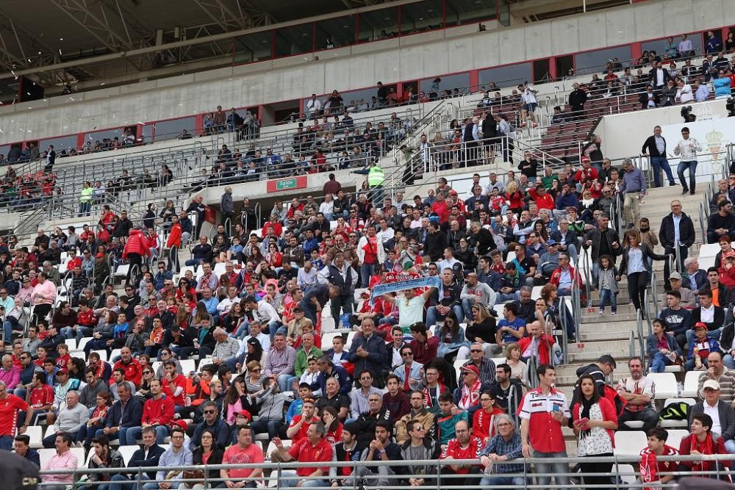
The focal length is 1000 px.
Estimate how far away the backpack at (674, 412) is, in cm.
996.1
